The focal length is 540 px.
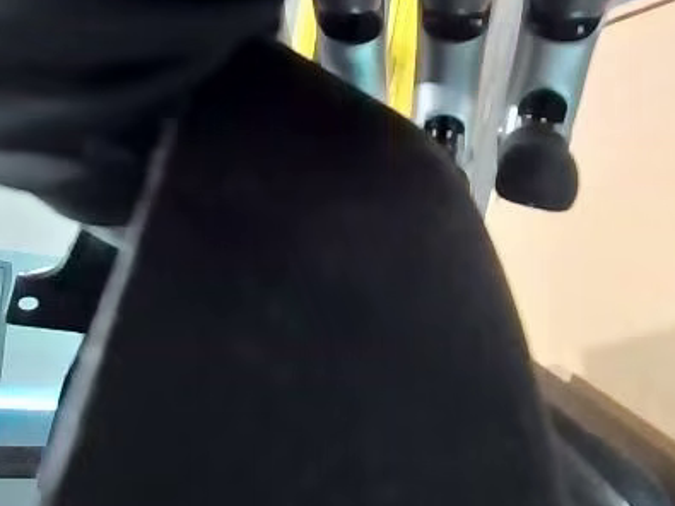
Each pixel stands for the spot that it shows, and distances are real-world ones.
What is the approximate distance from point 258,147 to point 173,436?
32mm

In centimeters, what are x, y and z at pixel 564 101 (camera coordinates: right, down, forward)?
(5.2, -3.5, 11.9)

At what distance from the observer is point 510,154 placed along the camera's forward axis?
12.4 cm

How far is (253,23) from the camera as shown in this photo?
0.064m

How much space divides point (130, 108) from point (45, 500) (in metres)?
0.043

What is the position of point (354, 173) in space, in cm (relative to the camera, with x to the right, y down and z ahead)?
(0.2, -1.0, 6.4)

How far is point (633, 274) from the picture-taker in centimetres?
33.6

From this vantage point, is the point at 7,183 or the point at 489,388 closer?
the point at 489,388

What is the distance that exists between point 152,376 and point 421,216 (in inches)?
1.37

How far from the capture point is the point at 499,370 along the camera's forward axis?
0.198 ft

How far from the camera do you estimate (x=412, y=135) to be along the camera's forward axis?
0.236 ft

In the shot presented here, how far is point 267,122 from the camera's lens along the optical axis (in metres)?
0.065

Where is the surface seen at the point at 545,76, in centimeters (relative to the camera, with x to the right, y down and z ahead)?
(4.7, -3.9, 11.5)

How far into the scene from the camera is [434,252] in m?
0.063

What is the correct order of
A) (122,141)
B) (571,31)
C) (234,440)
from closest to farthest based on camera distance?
(234,440), (122,141), (571,31)

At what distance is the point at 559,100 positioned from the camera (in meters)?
0.118

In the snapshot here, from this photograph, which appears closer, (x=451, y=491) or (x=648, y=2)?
(x=451, y=491)

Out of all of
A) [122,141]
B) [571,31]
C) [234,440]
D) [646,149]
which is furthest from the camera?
[646,149]

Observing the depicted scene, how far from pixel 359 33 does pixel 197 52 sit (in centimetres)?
6.2

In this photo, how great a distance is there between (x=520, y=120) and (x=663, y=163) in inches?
10.14

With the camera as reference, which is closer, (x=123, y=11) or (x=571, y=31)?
(x=123, y=11)

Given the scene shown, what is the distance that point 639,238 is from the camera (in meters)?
0.334
